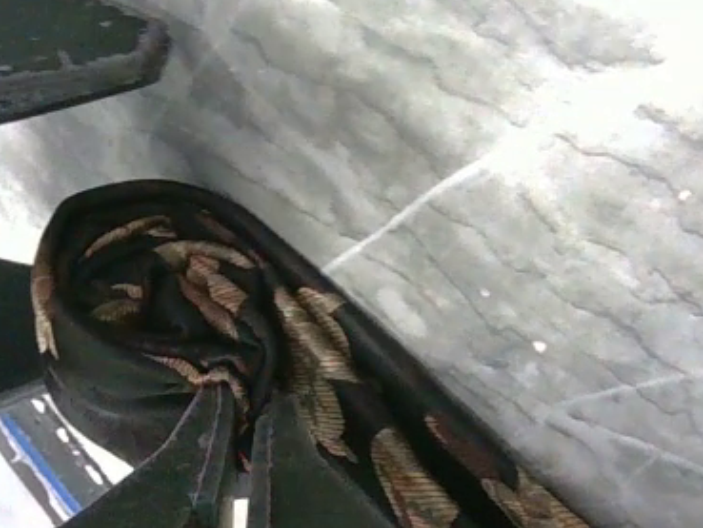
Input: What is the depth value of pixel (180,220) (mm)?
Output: Close to 155 millimetres.
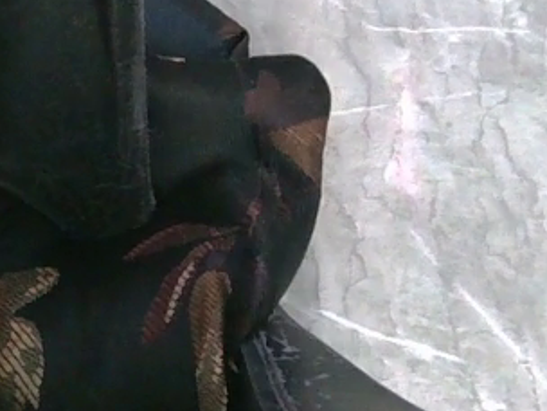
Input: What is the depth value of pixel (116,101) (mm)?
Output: Close to 99 millimetres.
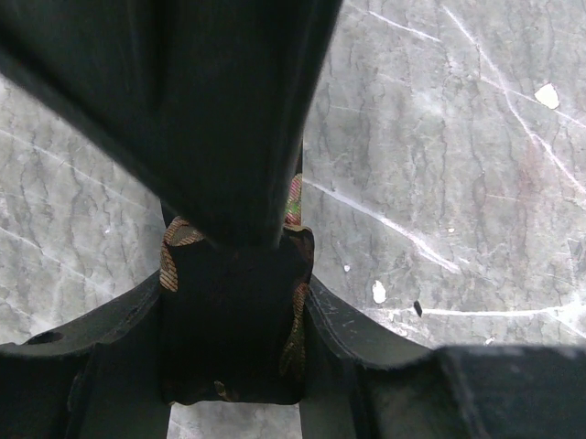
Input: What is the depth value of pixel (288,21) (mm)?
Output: Close to 52 millimetres.
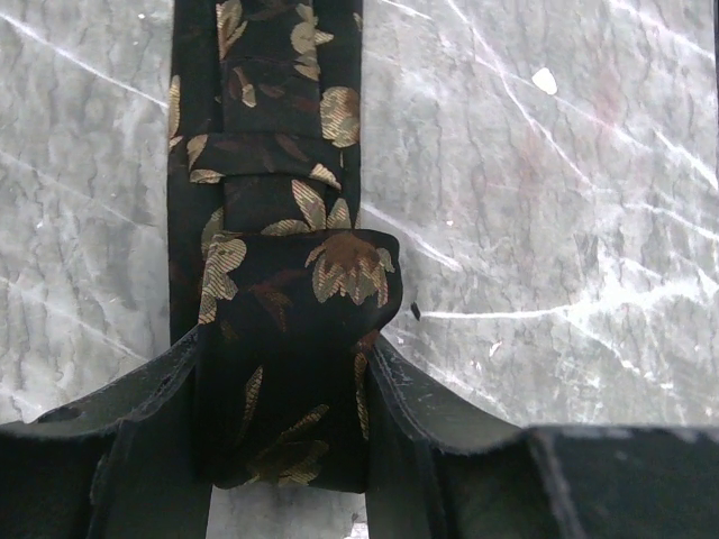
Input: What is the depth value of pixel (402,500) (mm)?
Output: Close to 79 millimetres.
